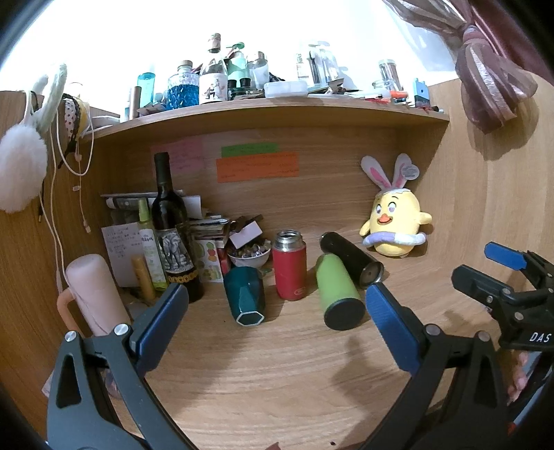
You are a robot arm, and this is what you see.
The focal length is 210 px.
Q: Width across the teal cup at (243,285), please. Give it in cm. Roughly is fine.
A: Somewhere near 6 cm.
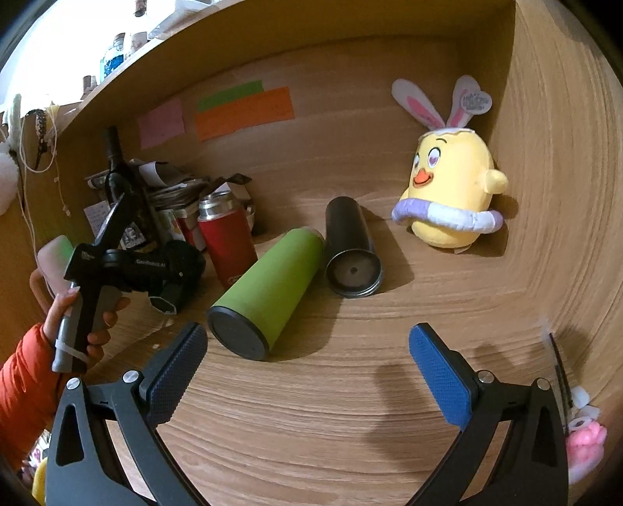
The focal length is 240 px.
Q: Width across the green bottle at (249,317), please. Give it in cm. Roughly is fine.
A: Somewhere near 6 cm.
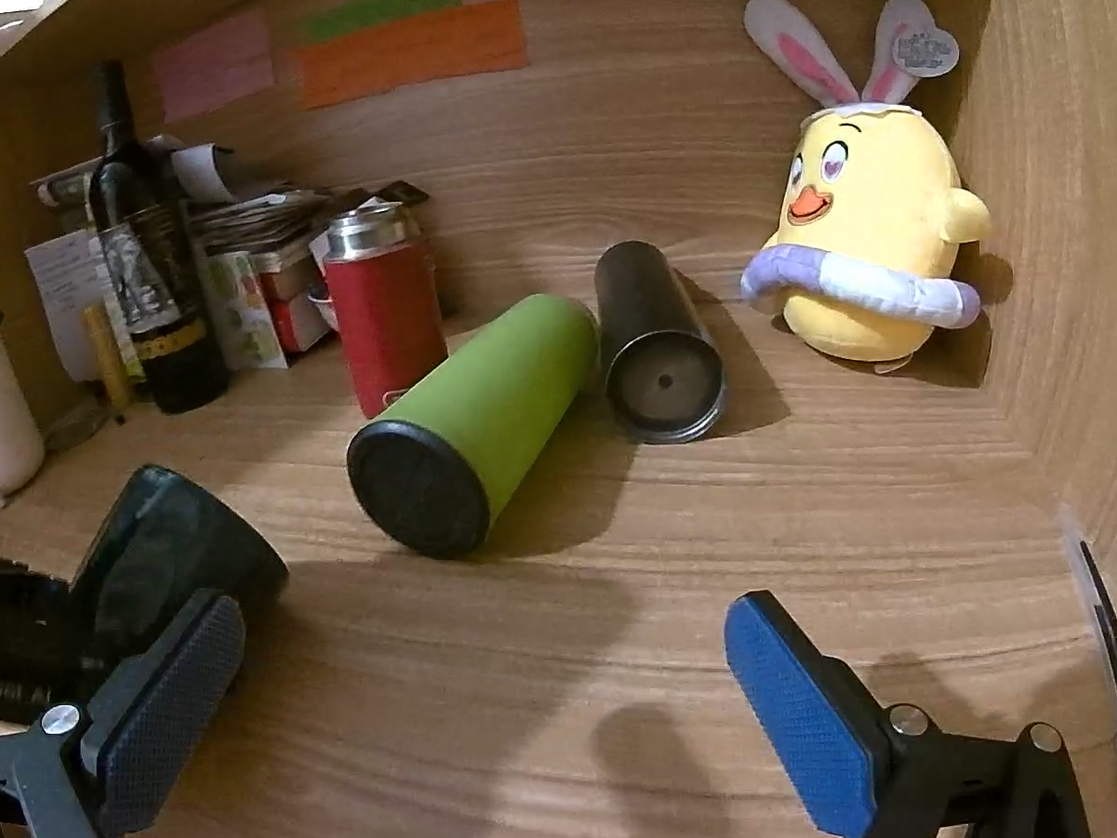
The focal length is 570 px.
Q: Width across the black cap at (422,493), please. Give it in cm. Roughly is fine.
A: Somewhere near 7 cm.
